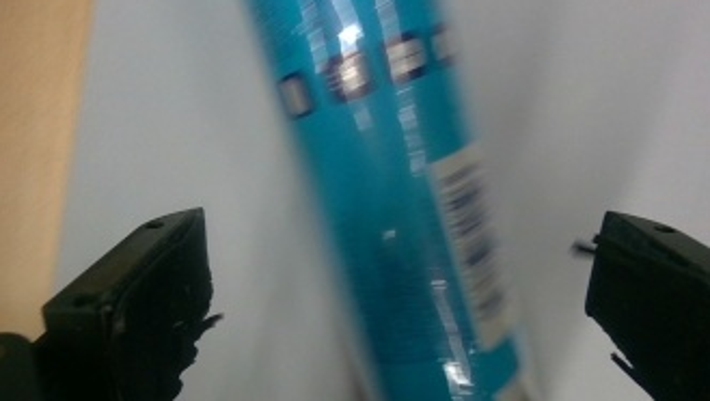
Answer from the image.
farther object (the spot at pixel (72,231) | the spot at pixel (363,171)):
the spot at pixel (72,231)
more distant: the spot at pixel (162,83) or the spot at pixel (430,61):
the spot at pixel (162,83)
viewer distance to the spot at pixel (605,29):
0.196 m
